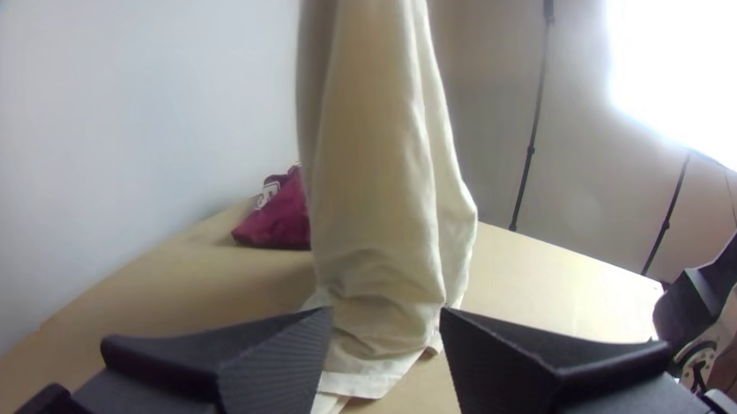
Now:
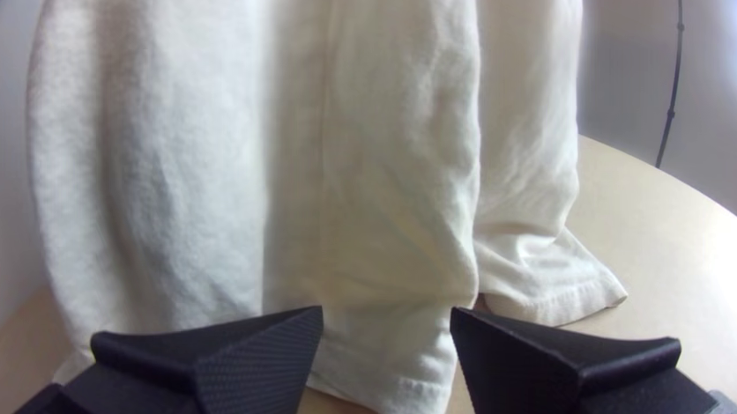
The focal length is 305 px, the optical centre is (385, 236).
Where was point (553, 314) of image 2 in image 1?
[352, 378]
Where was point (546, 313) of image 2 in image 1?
[346, 378]
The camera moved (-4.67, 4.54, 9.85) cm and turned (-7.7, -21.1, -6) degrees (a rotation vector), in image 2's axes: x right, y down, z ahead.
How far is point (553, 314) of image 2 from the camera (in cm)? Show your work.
In image 1: (352, 378)
Lens distortion: too large to triangulate
Depth ≈ 15.8 cm
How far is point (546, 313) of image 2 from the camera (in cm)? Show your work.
In image 1: (346, 378)
Lens distortion: too large to triangulate
Depth ≈ 15.8 cm
